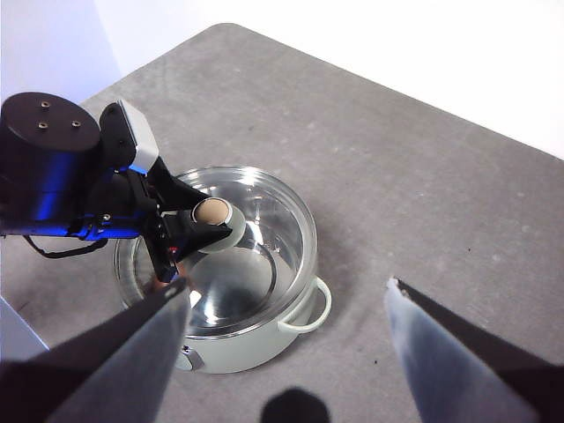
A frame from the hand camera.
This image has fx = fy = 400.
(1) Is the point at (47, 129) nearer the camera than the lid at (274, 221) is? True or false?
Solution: true
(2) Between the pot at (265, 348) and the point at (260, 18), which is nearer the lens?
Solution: the pot at (265, 348)
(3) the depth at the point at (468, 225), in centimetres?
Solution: 64.6 centimetres
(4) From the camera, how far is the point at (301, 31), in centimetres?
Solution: 92.3 centimetres
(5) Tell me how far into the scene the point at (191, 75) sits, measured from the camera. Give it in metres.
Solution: 0.899 metres
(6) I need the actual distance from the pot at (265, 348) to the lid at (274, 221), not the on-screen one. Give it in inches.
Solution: 6.6 inches
